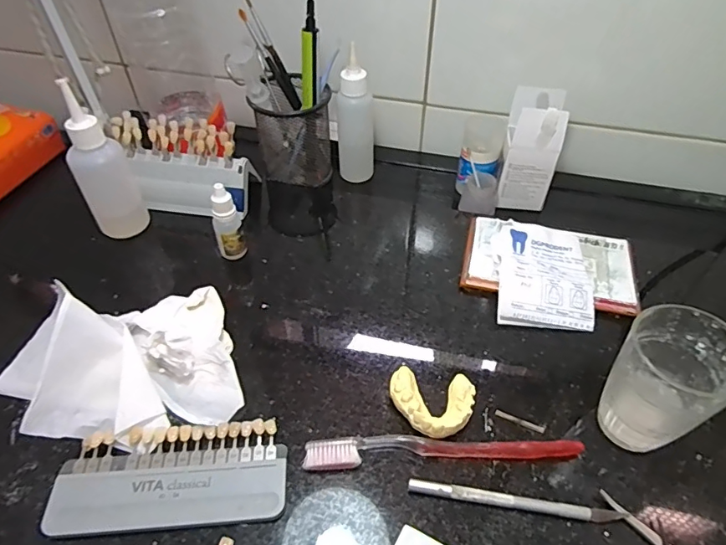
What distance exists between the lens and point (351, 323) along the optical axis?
420mm

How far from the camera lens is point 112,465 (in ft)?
1.071

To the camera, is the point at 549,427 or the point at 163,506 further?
the point at 549,427

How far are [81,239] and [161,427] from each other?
23.5cm

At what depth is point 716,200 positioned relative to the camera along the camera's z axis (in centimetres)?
55.6

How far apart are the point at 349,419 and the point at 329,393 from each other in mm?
27

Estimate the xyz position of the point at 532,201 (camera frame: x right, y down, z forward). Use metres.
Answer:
(0.187, -0.077, 0.542)

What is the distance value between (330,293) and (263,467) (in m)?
0.169

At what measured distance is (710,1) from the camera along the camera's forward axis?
526 millimetres

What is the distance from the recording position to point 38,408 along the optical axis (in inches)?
13.85

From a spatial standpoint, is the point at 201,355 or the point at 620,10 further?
the point at 620,10

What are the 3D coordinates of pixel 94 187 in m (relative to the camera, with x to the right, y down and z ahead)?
(-0.244, -0.075, 0.455)

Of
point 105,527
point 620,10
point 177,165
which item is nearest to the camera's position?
point 105,527

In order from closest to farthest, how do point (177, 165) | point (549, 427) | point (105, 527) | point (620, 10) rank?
1. point (105, 527)
2. point (549, 427)
3. point (177, 165)
4. point (620, 10)

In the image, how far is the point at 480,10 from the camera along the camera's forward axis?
0.612 m

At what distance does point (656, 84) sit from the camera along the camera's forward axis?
0.585 metres

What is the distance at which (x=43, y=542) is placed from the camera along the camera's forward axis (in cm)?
29.5

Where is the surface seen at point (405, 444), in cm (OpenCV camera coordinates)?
(3.0, 12.2, 33.8)

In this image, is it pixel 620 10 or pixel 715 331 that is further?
pixel 620 10

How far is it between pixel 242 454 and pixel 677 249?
53.2 cm

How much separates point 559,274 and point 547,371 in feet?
0.301

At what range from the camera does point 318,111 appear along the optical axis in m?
0.528

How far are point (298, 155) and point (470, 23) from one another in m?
0.275
